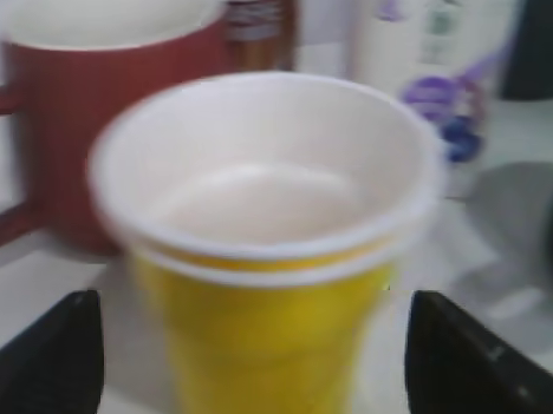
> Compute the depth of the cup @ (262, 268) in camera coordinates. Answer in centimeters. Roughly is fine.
about 10 cm
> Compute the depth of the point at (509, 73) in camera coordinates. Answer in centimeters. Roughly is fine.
about 31 cm
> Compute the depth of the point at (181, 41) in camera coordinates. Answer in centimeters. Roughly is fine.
about 18 cm
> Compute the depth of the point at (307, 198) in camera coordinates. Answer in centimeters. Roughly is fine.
about 15 cm
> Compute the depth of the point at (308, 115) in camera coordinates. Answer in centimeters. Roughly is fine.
about 15 cm
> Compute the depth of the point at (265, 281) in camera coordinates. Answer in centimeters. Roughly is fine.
about 10 cm
